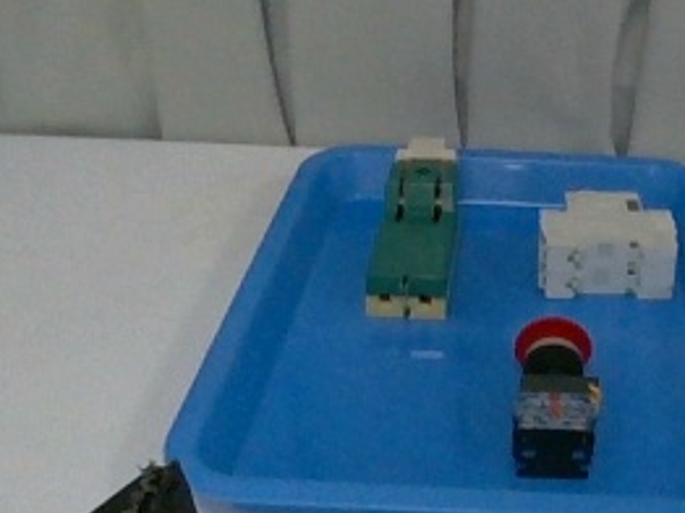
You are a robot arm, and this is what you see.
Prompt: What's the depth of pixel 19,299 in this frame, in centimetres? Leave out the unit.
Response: 62.4

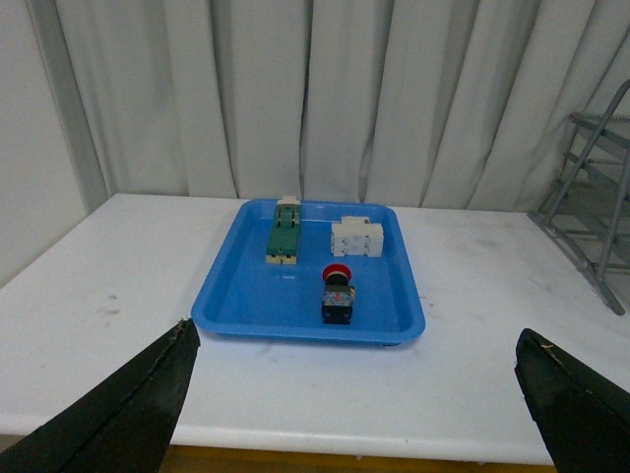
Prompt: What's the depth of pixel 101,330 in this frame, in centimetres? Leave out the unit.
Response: 46.1

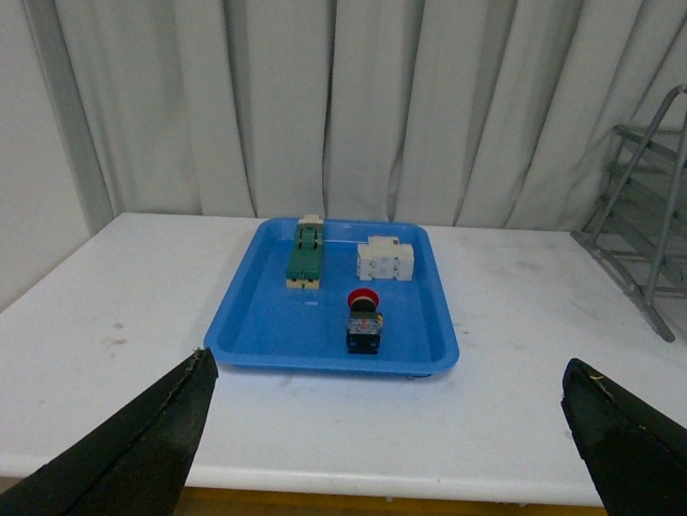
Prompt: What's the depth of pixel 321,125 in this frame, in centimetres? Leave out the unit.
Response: 65.0

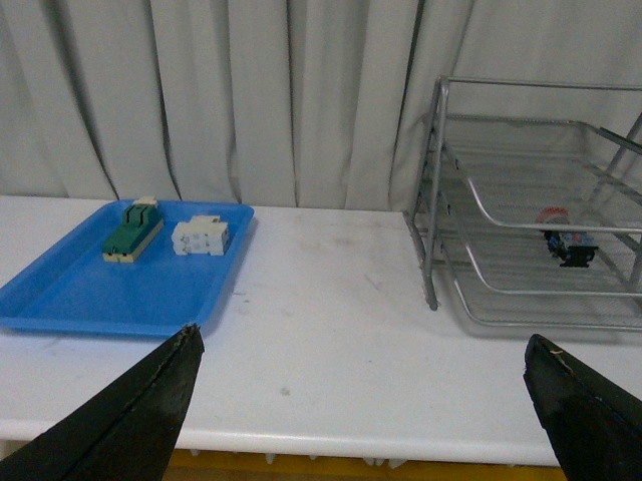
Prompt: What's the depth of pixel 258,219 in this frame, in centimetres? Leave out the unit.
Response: 71.7

